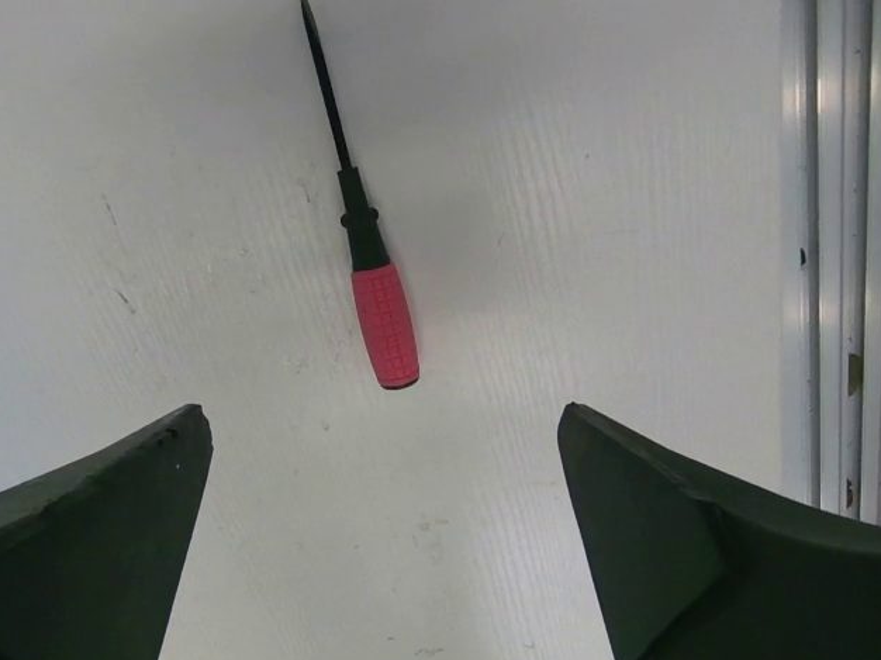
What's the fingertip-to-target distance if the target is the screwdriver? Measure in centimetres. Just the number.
12.4
